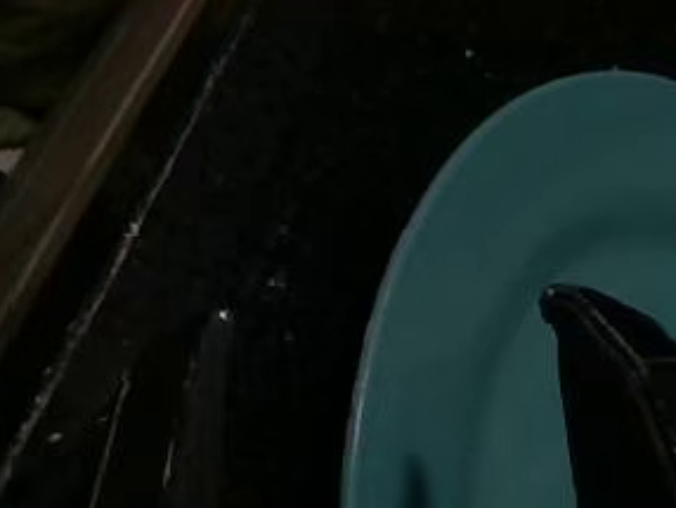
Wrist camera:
- estimated depth of point (218, 391): 101 millimeters
- point (206, 296) depth: 149 millimeters
- proximity winner point (287, 294) vs point (663, 230): Point (287, 294)
